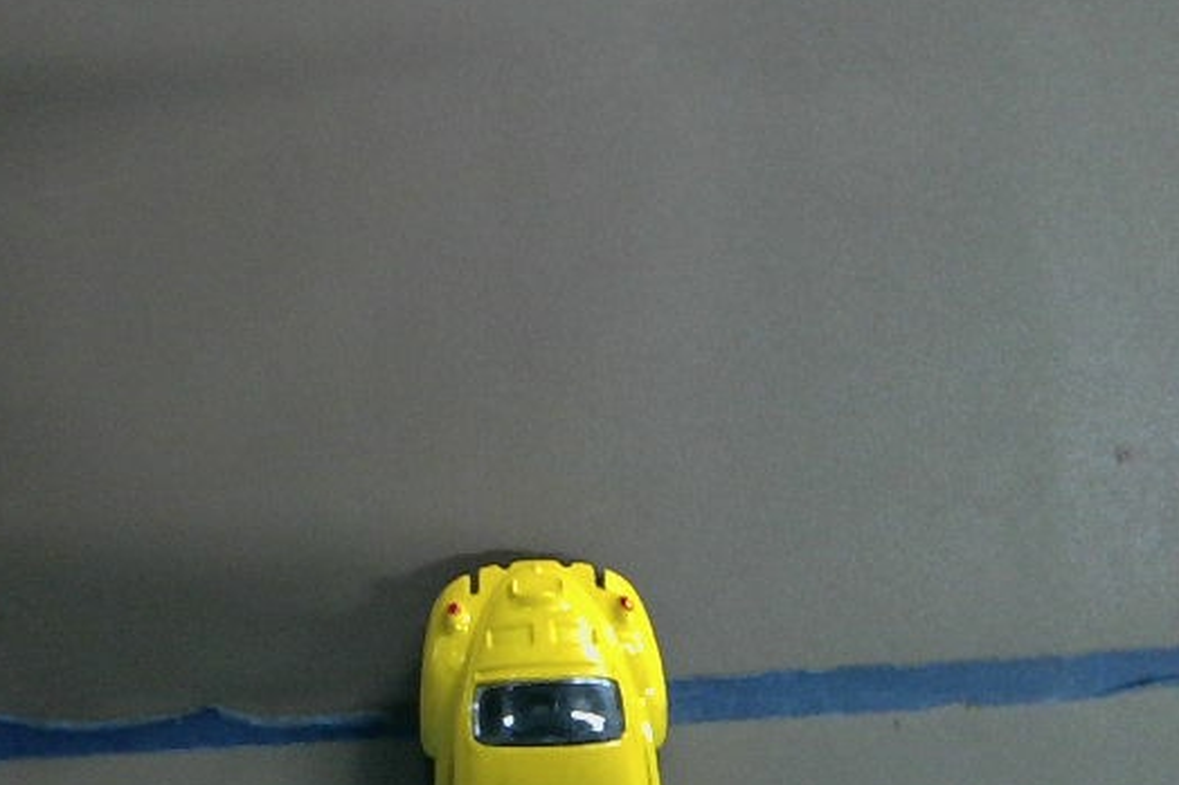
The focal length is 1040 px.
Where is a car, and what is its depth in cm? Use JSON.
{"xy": [545, 687], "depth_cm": 18.3}
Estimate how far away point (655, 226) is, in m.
0.22
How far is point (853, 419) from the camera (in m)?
0.22
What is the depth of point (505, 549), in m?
0.21
